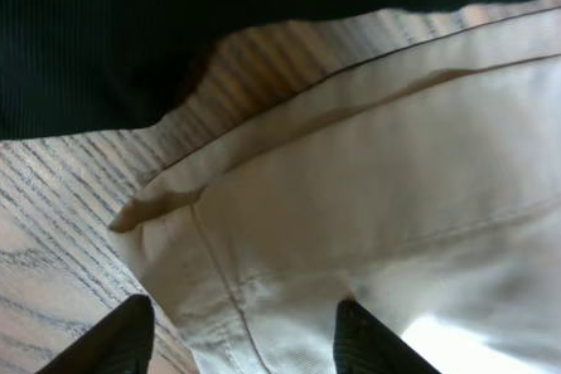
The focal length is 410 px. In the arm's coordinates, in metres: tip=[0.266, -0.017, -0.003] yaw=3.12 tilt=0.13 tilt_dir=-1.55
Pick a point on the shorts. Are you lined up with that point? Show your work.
Shorts: pixel (410, 198)
Spot straight below the gripper: (243, 310)
Offset right in the image ≈ 0.036 m
Offset up in the image ≈ 0.029 m
Image right, in the arm's axes = (cos(yaw), sin(yaw)) = (cos(3.12), sin(3.12)) = (-1.000, 0.022)
Image up, in the arm's axes = (-sin(yaw), cos(yaw)) = (-0.022, -1.000)
Move = offset right × image right + offset up × image up = 0.036 × (-1.000, 0.022) + 0.029 × (-0.022, -1.000) = (-0.037, -0.028) m
Target = tip + move = (0.266, -0.017) + (-0.037, -0.028) = (0.229, -0.045) m
Length of the move = √((-0.037)² + (-0.028)²) = 0.046 m
Lined up (within 0.02 m)? 0.046 ≥ 0.02, so no
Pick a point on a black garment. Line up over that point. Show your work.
Black garment: pixel (32, 34)
Spot straight below the gripper: (243, 310)
Offset right in the image ≈ -0.039 m
Offset up in the image ≈ 0.062 m
Image right, in the arm's axes = (cos(yaw), sin(yaw)) = (cos(3.12), sin(3.12)) = (-1.000, 0.022)
Image up, in the arm's axes = (-sin(yaw), cos(yaw)) = (-0.022, -1.000)
Move = offset right × image right + offset up × image up = -0.039 × (-1.000, 0.022) + 0.062 × (-0.022, -1.000) = (0.038, -0.063) m
Target = tip + move = (0.266, -0.017) + (0.038, -0.063) = (0.304, -0.080) m
Length of the move = √(0.038² + (-0.063)²) = 0.074 m
Lined up before the move (within 0.02 m)? 0.074 ≥ 0.02, so no
